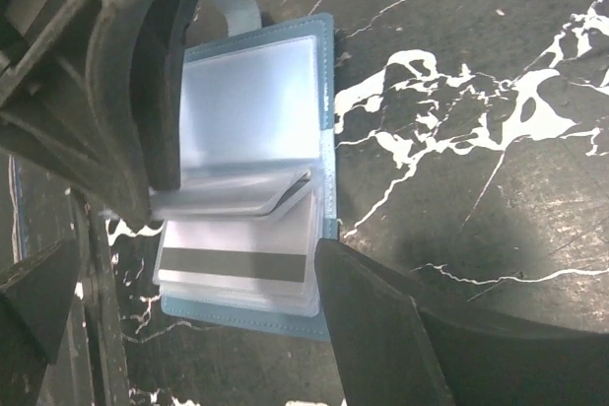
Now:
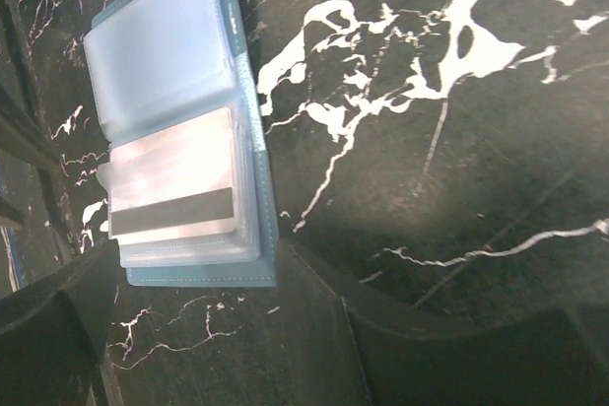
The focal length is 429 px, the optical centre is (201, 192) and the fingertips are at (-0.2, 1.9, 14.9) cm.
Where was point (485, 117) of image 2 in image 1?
[534, 172]
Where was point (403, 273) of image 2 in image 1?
[440, 286]
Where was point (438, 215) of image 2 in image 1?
[479, 243]
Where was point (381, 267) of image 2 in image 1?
[422, 278]
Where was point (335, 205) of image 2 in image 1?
[388, 221]
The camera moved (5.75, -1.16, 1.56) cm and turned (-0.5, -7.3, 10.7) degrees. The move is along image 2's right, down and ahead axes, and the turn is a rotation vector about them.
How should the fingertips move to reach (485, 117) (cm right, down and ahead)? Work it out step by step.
Same point in image 1: (534, 172)
Lens distortion: small
With the camera's turn undone = (534, 172) rotated by (0.5, 7.3, -10.7) degrees = (620, 91)
Disparity in x = 620 − 485 = 135 px
Pixels from centre = 620 − 201 = 419 px
Depth = (focal length × move right − pixels from centre × move ahead) / disparity = (429 × 5.75 − 419 × 1.56) / 135 = (2466.75 − 653.64) / 135 = 1813.11 / 135 = 13.4 cm
Right of the camera = (x − centre x) × depth / focal length = (485 − 201) × 13.4 / 429 = 8.9 cm
Down from the camera = (y − centre y) × depth / focal length = (117 − 192) × 13.4 / 429 = -2.3 cm
From the fingertips = (right, down, depth) − fingertips = (8.9, -2.3, 13.4) − (-0.2, 1.9, 14.9) = (9.1, -4.2, -1.5) cm
If I closed now, would that point be between the fingertips? no
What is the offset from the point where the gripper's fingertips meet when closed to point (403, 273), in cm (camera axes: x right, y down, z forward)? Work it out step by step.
Same point in image 1: (440, 286)
Lens distortion: small
With the camera's turn undone = (440, 286) rotated by (0.5, 7.3, -10.7) degrees = (532, 235)
Disparity in x = 532 − 403 = 129 px
Pixels from centre = 532 − 201 = 331 px
Depth = (focal length × move right − pixels from centre × move ahead) / disparity = (429 × 5.75 − 331 × 1.56) / 129 = (2466.75 − 516.36) / 129 = 1950.39 / 129 = 15.1 cm
Right of the camera = (x − centre x) × depth / focal length = (403 − 201) × 15.1 / 429 = 7.1 cm
Down from the camera = (y − centre y) × depth / focal length = (273 − 192) × 15.1 / 429 = 2.9 cm
From the fingertips = (right, down, depth) − fingertips = (7.1, 2.9, 15.1) − (-0.2, 1.9, 14.9) = (7.3, 1.0, 0.2) cm
If I closed now, would that point be between the fingertips? no
